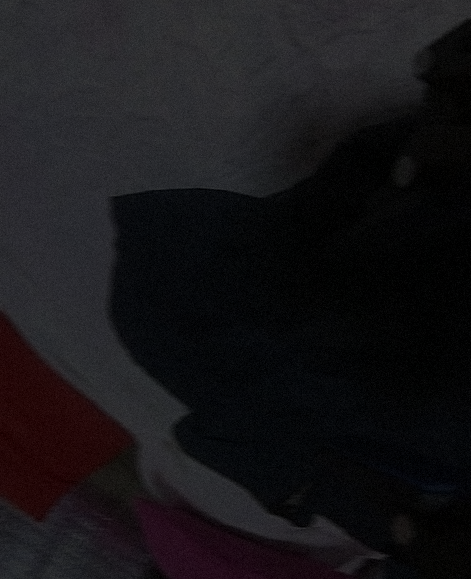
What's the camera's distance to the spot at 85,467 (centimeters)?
Along the camera's viewing axis, the spot at 85,467 is 67.4 cm out.
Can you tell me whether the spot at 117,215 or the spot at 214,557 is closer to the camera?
Of the spot at 214,557 and the spot at 117,215, the one nearer the lens is the spot at 117,215.
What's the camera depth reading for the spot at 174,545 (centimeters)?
As far as I can tell, the spot at 174,545 is 47.6 cm from the camera.
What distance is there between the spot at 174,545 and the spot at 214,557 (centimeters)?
The real-world distance between the spot at 174,545 and the spot at 214,557 is approximately 6.3 cm.
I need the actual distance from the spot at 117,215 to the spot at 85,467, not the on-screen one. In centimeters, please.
From the spot at 117,215 to the spot at 85,467 it is 64.5 cm.
